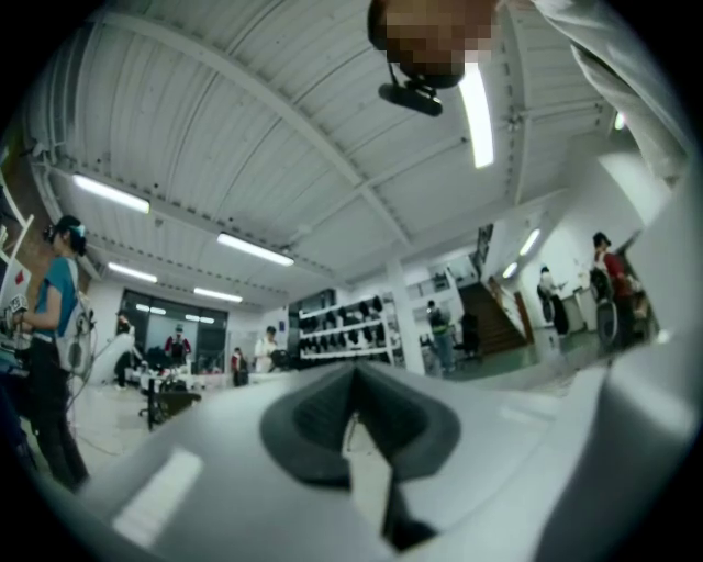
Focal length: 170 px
Find out if the spot at pixel 310,240 is farther than 1.1m from the camera
Options: Yes | No
Answer:
Yes
is the spot at pixel 399,282 further away than 6.1m from cam
Options: No | Yes
Answer:
No
I want to know how far the spot at pixel 278,317 is from the camera.
Options: 5.48m | 8.83m
Answer:
5.48m
